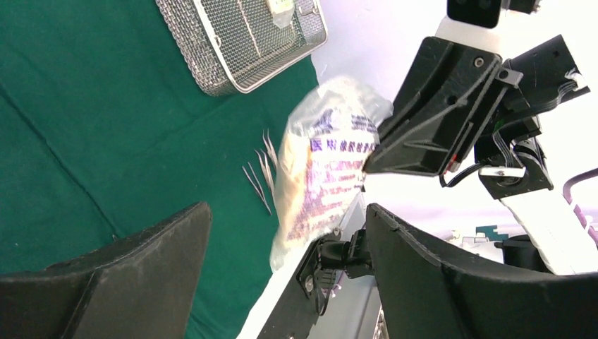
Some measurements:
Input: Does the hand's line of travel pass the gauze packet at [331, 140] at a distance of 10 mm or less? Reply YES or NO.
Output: NO
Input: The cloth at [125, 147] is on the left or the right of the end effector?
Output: Left
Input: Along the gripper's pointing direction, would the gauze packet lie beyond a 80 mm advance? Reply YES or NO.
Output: NO
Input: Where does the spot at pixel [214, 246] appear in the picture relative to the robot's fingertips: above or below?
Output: Below
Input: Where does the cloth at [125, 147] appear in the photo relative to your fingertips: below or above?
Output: Above
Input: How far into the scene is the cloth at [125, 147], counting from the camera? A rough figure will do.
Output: 330 mm
